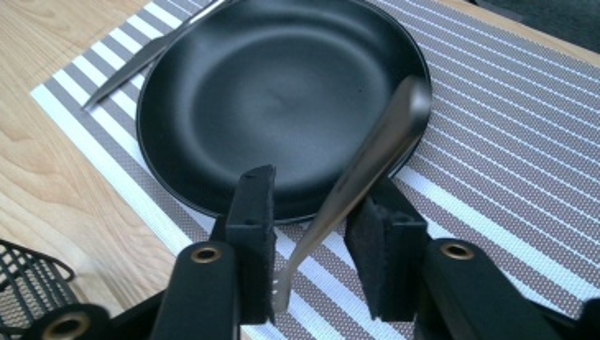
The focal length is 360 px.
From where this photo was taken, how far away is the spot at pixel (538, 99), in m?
0.264 m
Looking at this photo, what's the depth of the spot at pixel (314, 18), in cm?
29.9 cm
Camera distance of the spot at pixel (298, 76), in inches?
11.3 in
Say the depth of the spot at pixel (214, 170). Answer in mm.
251 mm
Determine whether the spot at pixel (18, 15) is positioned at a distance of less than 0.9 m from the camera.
Yes
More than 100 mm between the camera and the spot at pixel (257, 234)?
No
